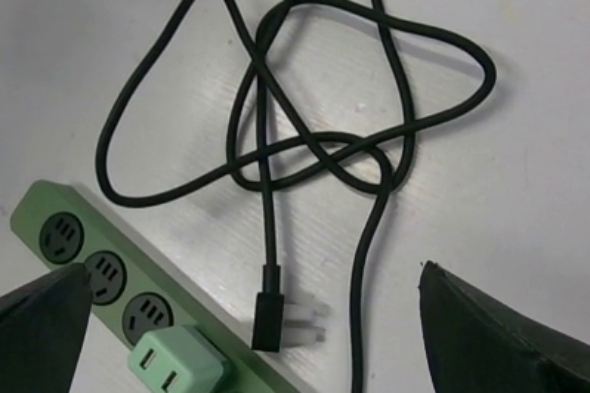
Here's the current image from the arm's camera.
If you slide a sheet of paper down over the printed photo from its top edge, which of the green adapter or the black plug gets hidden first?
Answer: the black plug
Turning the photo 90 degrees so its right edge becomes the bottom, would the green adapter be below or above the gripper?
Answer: above
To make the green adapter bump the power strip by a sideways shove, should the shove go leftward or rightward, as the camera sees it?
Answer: leftward
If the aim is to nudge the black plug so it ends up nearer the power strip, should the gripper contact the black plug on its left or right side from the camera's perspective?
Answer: right
